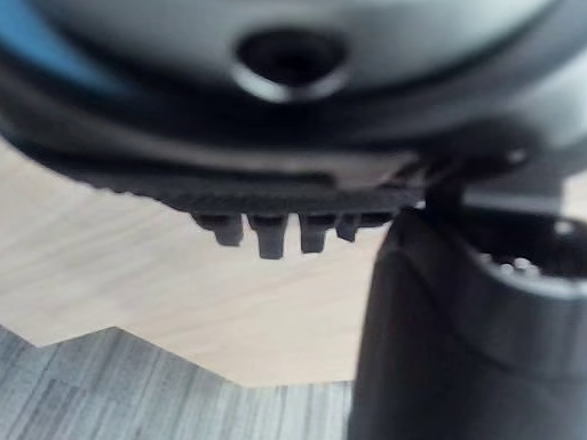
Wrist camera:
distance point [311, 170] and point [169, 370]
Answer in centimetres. ~76.5 cm
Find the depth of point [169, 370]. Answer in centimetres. ~69.7 cm
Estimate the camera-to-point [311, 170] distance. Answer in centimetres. ~5.6 cm
